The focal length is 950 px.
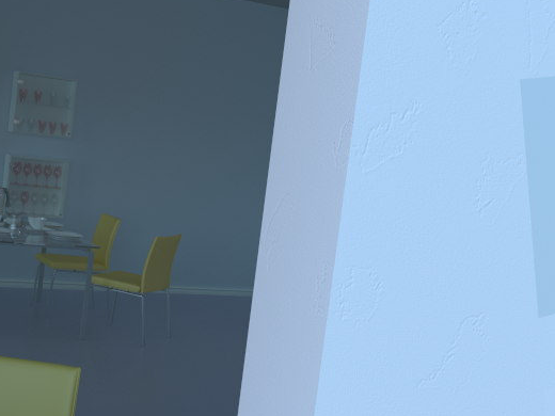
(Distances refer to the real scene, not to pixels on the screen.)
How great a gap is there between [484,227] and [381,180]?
17cm

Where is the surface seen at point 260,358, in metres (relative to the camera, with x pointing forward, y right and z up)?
(1.25, -0.02, -0.20)

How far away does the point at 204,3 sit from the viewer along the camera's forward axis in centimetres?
778

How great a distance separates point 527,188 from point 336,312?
0.32 metres

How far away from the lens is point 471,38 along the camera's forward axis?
1159 millimetres

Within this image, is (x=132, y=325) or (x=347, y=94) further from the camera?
(x=132, y=325)

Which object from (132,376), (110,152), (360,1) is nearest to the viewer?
(360,1)

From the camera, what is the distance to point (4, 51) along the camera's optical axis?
7116mm

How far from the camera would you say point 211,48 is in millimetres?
7857

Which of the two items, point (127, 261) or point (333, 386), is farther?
point (127, 261)

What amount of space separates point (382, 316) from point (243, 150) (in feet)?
22.9

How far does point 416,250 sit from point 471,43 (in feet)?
0.86

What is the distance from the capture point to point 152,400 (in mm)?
4794

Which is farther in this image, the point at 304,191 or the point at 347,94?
the point at 304,191

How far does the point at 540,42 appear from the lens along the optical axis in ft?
3.97

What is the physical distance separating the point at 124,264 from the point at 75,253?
418 mm

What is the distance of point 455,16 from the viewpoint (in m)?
1.14

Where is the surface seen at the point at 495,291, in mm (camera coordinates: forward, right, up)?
(1228, 285, -110)

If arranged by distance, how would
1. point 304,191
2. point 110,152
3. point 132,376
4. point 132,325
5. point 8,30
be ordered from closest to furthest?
point 304,191 < point 132,376 < point 132,325 < point 8,30 < point 110,152

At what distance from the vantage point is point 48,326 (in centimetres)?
615

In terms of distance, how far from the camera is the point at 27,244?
5.77 meters

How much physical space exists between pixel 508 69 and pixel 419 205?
0.69 feet

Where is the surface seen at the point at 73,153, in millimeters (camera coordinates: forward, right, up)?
(7437, -1592, 427)
